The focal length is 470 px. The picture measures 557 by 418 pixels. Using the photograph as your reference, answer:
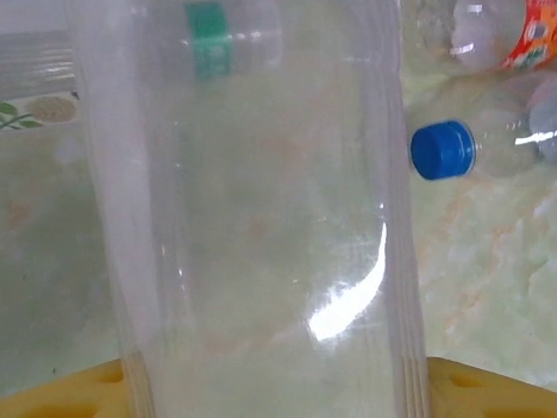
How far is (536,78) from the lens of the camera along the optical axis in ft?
0.818

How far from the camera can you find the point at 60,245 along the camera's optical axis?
0.770 ft

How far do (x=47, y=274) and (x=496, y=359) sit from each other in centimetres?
23.8

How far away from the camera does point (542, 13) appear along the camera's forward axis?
0.837ft

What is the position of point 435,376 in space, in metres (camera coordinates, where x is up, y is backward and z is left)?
(-0.029, -0.080, -0.027)

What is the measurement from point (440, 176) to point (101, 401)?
0.209m

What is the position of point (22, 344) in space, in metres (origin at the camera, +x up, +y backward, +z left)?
(-0.063, -0.219, 0.120)

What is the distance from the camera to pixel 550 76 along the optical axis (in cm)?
24.7

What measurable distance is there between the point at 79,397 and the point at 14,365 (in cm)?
17.5

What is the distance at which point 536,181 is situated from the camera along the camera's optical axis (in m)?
0.289

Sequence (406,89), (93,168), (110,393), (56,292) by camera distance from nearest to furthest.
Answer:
(110,393) < (56,292) < (93,168) < (406,89)

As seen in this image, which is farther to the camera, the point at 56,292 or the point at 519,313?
the point at 519,313

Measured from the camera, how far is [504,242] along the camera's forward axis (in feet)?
0.895

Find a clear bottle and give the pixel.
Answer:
[260,217]

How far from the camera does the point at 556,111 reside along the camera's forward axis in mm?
232

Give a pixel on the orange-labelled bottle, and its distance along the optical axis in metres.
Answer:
(509,20), 0.249 metres

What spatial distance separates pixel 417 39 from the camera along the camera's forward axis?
298 mm

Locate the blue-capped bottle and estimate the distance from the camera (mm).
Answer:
(533,133), 232 mm

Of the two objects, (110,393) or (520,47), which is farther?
(520,47)

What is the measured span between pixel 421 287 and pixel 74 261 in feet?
0.600
